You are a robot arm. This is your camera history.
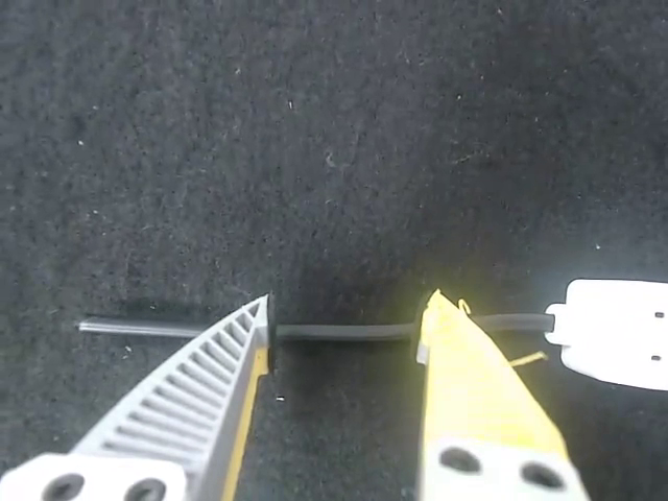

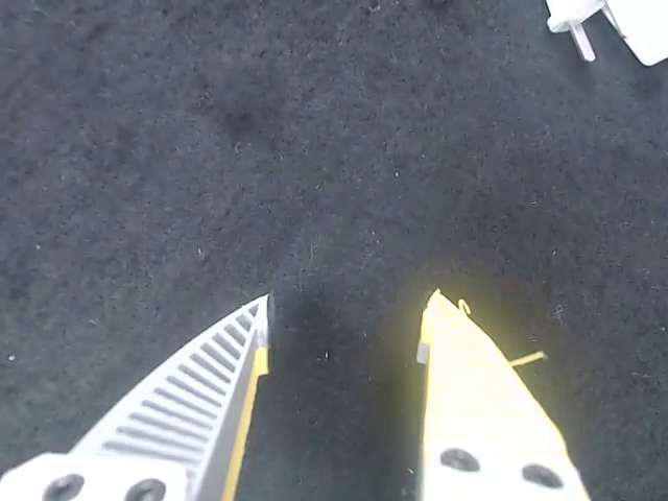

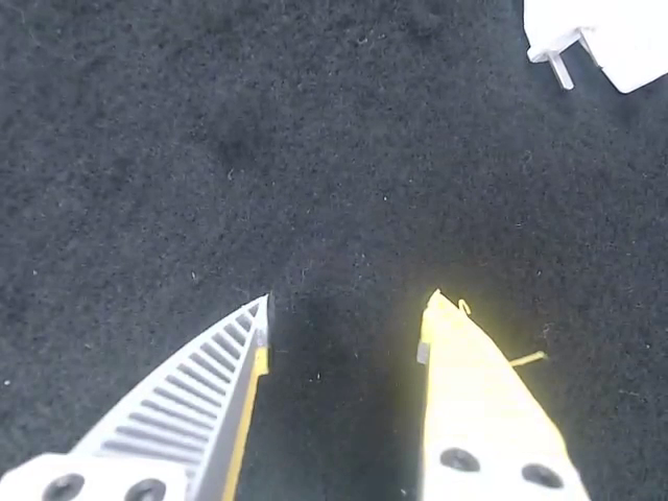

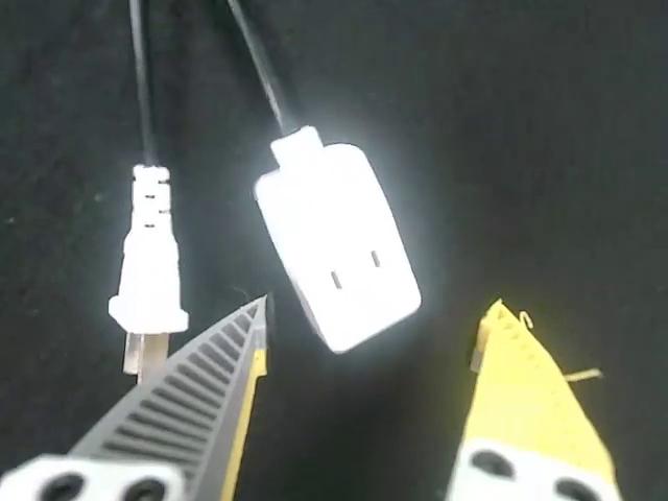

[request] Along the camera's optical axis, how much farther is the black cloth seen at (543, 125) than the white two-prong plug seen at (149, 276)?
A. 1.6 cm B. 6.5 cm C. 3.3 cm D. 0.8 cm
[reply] C. 3.3 cm
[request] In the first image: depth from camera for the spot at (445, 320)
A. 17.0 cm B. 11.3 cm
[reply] B. 11.3 cm
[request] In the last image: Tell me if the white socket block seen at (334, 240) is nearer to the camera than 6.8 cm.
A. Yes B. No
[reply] B. No
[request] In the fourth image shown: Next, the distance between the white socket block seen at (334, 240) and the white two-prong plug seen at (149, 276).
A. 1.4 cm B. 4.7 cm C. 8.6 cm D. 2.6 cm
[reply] B. 4.7 cm
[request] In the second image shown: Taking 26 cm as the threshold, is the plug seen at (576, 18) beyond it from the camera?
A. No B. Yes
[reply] A. No
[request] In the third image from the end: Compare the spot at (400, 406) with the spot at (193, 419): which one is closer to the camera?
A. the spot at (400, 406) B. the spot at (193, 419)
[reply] B. the spot at (193, 419)
